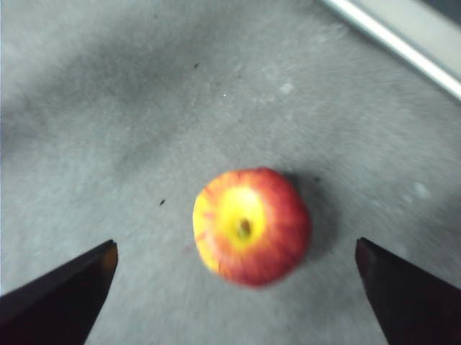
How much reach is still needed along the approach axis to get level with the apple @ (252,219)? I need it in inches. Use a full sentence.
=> Projected onto the approach axis, the distance from the fingertips to the apple @ (252,219) comes to 2.1 in.
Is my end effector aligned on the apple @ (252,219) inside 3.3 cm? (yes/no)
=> yes
